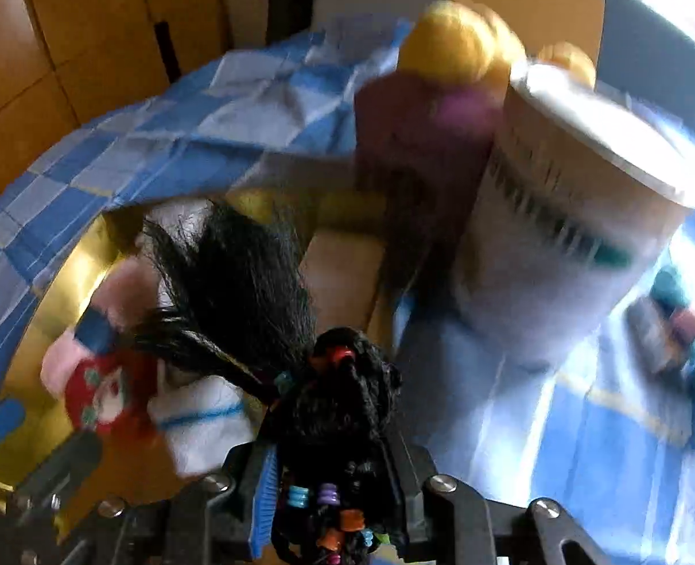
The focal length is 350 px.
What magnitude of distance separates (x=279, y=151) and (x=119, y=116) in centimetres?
48.9

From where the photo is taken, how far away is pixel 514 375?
0.21 metres

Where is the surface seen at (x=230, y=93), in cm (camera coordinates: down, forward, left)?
(-34.2, 53.9, 19.9)

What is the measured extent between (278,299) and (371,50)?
0.60 m

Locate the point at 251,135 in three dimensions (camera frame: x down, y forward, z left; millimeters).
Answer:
(-191, 413, 119)

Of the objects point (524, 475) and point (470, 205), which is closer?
point (524, 475)

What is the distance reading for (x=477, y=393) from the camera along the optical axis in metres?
0.20

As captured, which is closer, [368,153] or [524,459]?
[524,459]

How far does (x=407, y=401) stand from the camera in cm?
20.4

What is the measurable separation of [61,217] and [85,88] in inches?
24.68

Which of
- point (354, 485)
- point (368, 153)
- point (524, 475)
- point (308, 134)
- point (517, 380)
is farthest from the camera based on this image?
point (308, 134)

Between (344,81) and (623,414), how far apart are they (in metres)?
0.54

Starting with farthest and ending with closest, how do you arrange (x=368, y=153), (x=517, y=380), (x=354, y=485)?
(x=368, y=153), (x=517, y=380), (x=354, y=485)

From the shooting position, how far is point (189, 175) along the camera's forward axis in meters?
0.37

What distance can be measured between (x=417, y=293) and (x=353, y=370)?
0.17 meters

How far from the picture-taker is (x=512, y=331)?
0.677 ft

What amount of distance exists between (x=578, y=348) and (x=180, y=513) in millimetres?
273

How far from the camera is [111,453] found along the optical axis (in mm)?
179

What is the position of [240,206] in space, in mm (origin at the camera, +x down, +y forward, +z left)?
(-61, 265, 83)

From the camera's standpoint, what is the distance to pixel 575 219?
133mm

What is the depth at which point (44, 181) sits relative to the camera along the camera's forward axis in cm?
44.8

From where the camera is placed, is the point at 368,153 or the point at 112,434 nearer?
the point at 112,434

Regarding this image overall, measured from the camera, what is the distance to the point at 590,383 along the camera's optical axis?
208 millimetres
